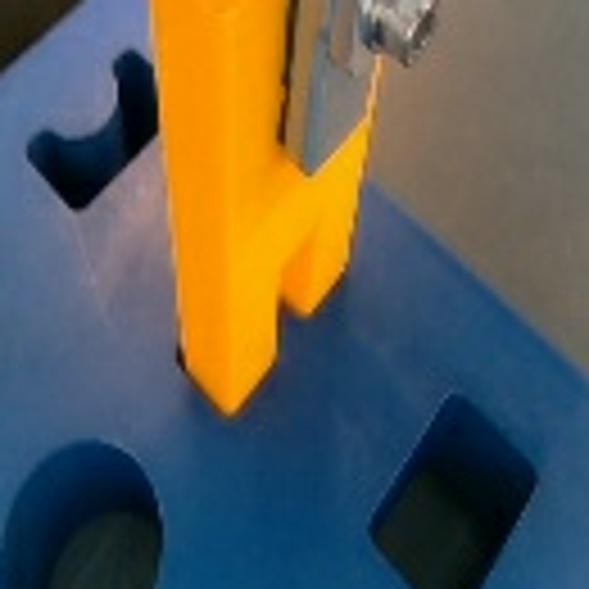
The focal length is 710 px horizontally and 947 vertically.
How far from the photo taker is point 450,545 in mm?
236

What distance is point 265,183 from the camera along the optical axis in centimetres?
14.5

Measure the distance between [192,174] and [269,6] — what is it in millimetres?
34

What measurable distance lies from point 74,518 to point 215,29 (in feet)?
0.504

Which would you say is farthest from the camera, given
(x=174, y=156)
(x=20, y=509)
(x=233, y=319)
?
(x=20, y=509)

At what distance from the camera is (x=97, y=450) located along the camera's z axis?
0.656 ft

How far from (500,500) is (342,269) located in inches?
2.76

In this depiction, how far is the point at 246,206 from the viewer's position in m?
0.145

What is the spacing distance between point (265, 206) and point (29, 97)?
0.130 meters

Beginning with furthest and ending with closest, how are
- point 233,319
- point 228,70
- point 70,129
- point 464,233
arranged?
point 464,233, point 70,129, point 233,319, point 228,70

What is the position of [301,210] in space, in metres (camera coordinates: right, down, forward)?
(0.001, -0.015, 0.166)

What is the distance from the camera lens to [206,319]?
6.80 inches

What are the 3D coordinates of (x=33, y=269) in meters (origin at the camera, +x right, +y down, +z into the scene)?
(-0.081, -0.006, 0.214)

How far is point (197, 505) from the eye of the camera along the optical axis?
19.0 centimetres

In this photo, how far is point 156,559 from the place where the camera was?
0.753 ft

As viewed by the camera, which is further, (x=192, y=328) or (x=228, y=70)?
(x=192, y=328)

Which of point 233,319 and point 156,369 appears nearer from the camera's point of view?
point 233,319

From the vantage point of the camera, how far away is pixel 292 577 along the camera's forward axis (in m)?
0.185

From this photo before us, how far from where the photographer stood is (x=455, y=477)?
0.777 feet

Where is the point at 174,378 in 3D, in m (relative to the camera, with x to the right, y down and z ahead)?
(-0.035, 0.018, 0.204)

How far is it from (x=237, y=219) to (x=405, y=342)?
0.082 metres

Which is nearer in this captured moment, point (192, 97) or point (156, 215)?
point (192, 97)

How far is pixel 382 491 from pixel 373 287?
47mm
